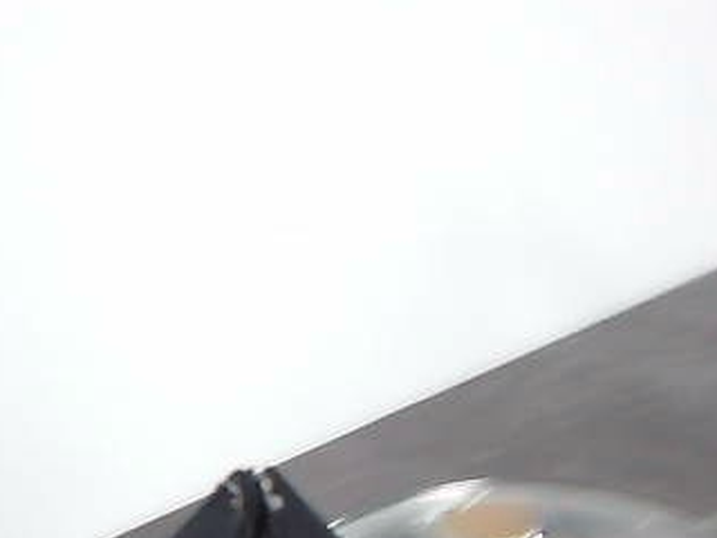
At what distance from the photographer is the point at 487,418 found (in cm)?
94.3

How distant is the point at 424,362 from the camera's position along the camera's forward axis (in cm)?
99.4

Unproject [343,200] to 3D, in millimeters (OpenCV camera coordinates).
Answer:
(-13, -60, 895)

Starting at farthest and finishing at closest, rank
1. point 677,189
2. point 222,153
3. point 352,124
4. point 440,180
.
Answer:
point 677,189, point 440,180, point 352,124, point 222,153

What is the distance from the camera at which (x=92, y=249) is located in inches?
30.61

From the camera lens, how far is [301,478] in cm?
89.2

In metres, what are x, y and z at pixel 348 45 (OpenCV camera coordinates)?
(-0.009, -0.187, 0.863)

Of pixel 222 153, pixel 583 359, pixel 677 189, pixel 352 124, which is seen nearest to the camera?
pixel 222 153

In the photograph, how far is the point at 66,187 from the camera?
2.477ft

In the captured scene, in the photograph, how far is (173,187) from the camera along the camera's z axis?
0.805m

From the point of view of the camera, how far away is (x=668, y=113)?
1.075m

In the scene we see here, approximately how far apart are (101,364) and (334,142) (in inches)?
10.75

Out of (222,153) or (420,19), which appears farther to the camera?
(420,19)

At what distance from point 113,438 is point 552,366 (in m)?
0.445

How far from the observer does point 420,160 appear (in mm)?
929

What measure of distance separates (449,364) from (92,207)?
1.327ft

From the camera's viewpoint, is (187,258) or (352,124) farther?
(352,124)

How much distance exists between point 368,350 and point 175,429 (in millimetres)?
200

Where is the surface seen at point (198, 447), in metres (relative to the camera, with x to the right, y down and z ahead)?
(-0.140, 0.156, 0.876)

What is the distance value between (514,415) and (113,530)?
0.372 m

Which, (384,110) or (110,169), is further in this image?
(384,110)

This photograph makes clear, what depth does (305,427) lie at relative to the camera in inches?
36.89

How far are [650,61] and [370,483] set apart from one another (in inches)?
19.87
